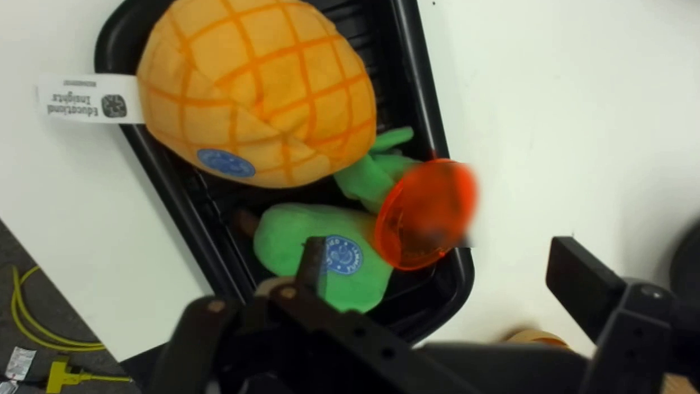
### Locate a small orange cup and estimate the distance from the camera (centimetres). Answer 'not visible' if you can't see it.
(427, 213), 22 cm

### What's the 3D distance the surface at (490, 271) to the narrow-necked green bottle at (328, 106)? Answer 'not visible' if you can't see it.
not visible

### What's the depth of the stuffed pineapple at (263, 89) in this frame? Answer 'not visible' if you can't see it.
14 cm.

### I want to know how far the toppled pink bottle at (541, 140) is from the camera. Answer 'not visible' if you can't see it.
not visible

